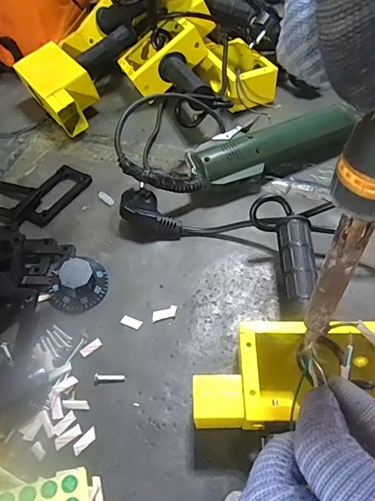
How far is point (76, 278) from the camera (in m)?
0.32
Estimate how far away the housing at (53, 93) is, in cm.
49.1
